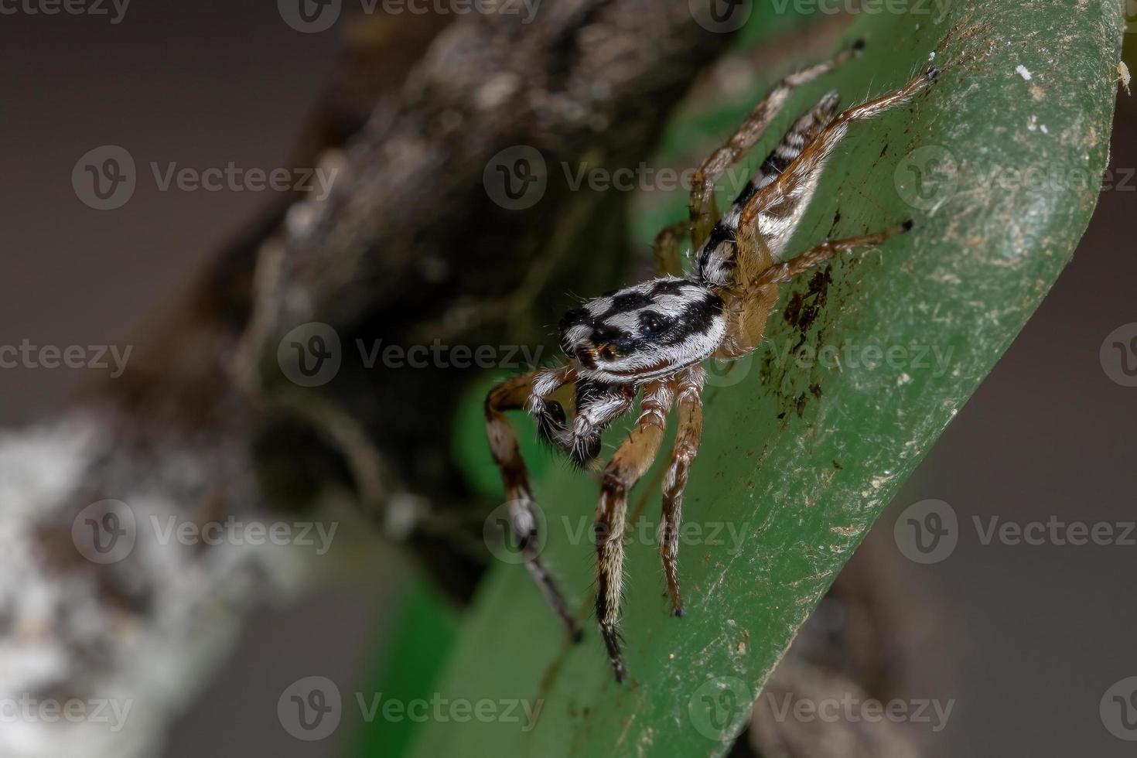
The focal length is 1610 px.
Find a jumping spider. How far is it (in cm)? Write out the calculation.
Position in the image: (677, 338)
Edges: (531, 569), (858, 42)
Size in pixels = √((858 − 531)² + (569 − 42)²) = 620 px
Physical size ≈ 1.4 cm
Depth = focal length × physical size / size in pixels = 1610 × 1.4 / 620 = 3.6 cm
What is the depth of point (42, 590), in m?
0.042
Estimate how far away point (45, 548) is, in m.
0.042
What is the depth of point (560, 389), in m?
0.037
